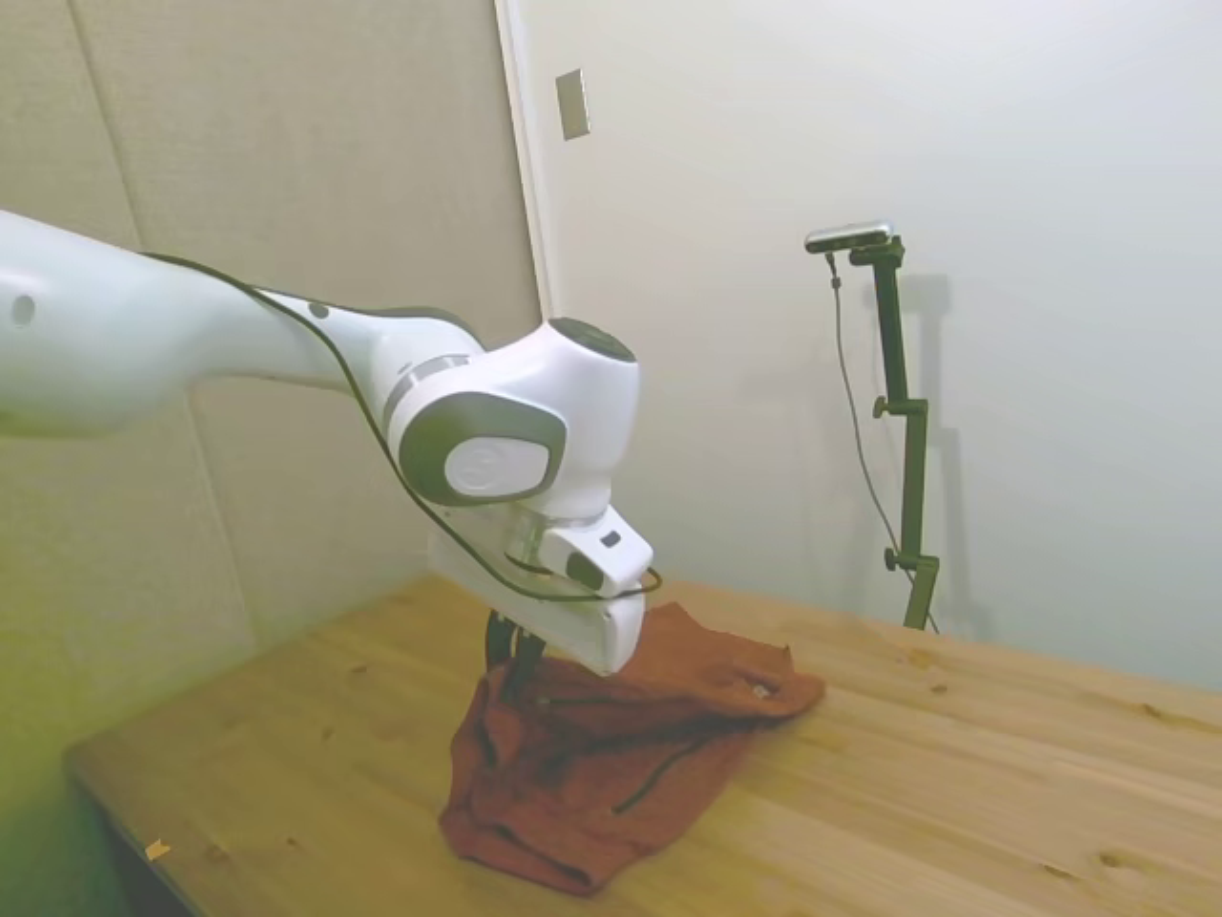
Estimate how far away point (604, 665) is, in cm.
59.1
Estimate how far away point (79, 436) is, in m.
0.38
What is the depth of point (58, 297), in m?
0.35
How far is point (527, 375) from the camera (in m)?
0.50
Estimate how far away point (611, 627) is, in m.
0.57
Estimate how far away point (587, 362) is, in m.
0.51
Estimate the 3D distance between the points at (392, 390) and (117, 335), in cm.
17.4
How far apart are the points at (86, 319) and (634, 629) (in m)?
0.41
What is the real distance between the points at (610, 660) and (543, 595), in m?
0.07
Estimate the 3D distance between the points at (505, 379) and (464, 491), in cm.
7.8
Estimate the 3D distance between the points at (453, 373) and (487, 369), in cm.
2.2
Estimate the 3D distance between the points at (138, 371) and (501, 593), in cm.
32.8
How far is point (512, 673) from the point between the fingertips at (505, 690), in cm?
3.7
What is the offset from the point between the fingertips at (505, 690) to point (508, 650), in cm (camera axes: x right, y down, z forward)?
0.7, -4.3, -2.4
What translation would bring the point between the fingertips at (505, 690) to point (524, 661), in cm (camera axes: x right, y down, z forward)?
2.2, -3.6, -3.8
